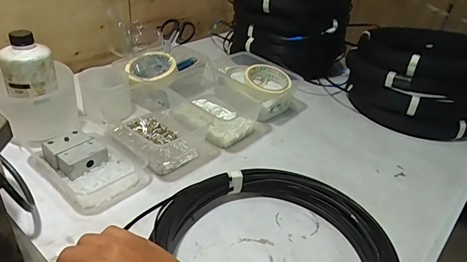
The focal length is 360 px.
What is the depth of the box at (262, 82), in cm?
74.8
